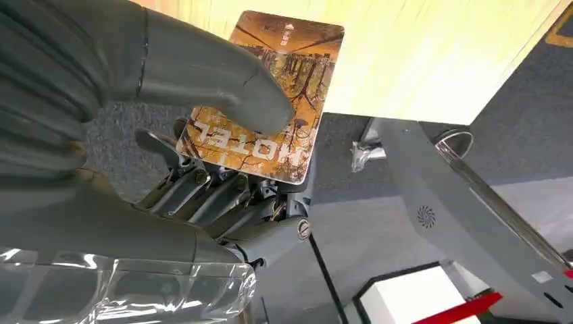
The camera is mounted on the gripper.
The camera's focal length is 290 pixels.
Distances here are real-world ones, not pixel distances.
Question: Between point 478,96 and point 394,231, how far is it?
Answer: 7.6 feet

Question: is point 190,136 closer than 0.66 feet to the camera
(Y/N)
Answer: Y

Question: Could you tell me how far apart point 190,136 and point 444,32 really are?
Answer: 0.9 feet

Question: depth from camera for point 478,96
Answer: 1.1 feet

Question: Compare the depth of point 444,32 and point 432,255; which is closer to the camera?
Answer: point 444,32

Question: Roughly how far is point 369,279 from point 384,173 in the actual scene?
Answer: 5.4 feet

